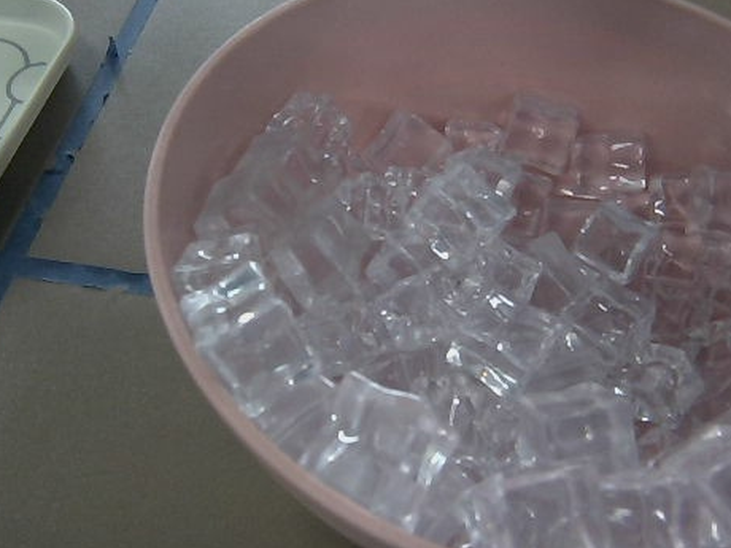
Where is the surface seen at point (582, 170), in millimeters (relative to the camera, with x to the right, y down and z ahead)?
(72, -34, 248)

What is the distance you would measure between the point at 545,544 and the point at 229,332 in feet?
0.283

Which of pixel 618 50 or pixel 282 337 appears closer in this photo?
pixel 282 337

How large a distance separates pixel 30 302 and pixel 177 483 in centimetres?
9.1

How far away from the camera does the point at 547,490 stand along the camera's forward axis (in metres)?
0.168

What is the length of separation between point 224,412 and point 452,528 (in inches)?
2.20

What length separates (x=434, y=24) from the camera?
9.43 inches

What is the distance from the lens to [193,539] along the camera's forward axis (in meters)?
0.222

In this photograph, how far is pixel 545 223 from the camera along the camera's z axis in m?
0.239

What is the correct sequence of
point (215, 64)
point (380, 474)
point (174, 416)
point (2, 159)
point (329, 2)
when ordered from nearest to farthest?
point (380, 474) < point (215, 64) < point (329, 2) < point (174, 416) < point (2, 159)

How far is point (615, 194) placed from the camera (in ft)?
0.805

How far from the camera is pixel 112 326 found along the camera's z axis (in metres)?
0.264

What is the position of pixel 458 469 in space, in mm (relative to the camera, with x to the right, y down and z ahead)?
(21, 45, 169)

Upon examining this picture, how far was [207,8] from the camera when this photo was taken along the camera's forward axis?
379 mm

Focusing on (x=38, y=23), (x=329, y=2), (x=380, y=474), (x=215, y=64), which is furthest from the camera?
(x=38, y=23)

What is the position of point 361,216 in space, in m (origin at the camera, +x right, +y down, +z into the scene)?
(-0.001, -0.017, 0.223)

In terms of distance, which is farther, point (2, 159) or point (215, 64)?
point (2, 159)

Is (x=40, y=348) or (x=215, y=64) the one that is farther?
(x=40, y=348)

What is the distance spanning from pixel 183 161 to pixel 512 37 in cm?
12.3

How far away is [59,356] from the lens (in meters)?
0.255

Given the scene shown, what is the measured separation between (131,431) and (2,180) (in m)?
0.130

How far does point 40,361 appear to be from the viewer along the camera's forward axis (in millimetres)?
253

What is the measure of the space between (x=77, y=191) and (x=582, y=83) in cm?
20.0
